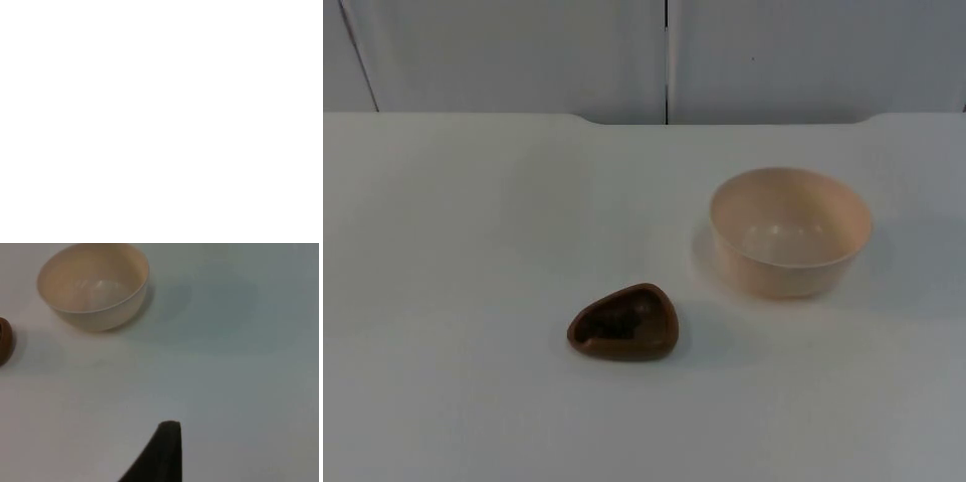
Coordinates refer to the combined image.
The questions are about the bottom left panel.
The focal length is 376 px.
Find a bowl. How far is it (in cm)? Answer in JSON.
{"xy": [93, 284], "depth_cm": 56.8}
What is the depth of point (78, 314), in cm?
45.9
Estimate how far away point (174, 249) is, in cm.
63.7
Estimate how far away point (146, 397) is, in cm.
45.1
